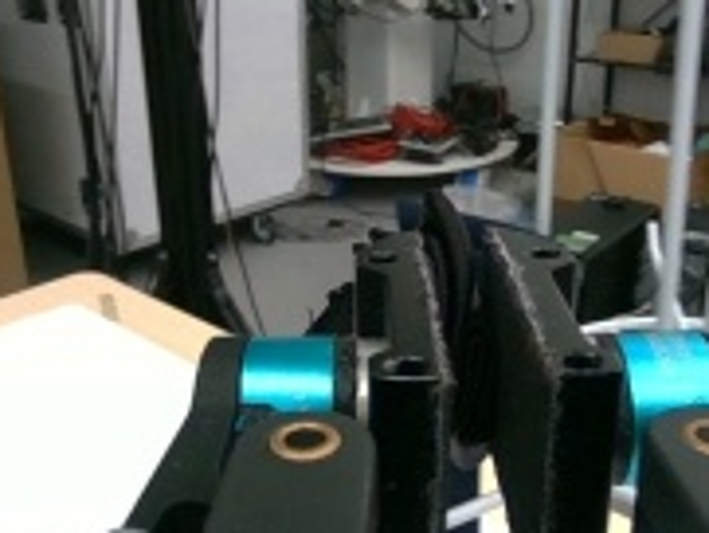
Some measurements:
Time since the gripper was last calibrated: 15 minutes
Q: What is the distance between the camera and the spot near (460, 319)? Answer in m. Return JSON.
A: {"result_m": 0.12}
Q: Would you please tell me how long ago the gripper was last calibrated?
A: The gripper was last calibrated 15 minutes ago.
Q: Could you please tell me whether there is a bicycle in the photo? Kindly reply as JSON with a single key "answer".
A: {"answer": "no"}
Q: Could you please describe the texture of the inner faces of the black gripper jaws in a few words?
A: Rough, with fuzzy edges
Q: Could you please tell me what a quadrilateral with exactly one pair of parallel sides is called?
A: A trapezoid (or trapezium)
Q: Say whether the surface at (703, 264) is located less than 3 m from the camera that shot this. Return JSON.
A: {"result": true}
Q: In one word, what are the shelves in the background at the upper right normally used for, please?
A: Storage
